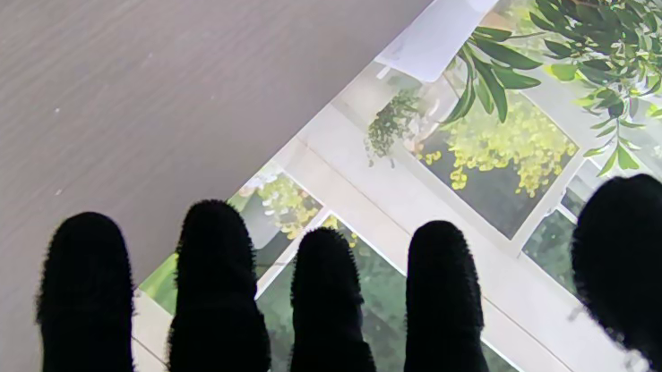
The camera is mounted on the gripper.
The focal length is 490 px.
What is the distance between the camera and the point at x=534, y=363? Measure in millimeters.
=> Estimated at 591mm.
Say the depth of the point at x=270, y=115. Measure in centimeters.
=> About 45.4cm from the camera.
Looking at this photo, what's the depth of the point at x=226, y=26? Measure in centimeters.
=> 27.5cm.
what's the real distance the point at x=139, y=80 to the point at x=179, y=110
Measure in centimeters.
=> Looks like 5.8cm.
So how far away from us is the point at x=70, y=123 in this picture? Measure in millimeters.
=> 213mm from the camera.
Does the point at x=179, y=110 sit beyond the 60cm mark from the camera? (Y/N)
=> N
